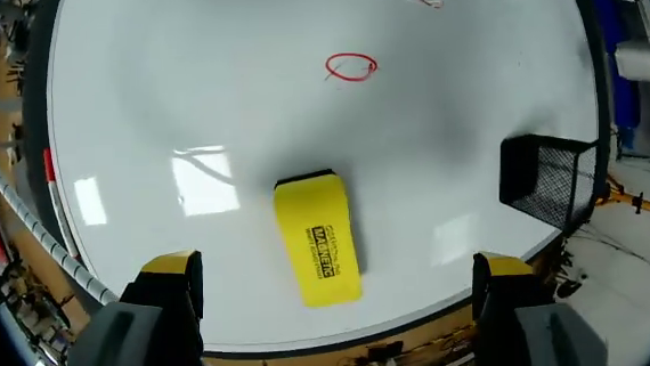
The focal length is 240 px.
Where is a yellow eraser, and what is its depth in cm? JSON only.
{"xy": [310, 203], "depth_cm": 15.6}
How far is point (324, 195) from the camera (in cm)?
15.7
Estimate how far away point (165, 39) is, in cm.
14.6
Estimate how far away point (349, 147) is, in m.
0.18
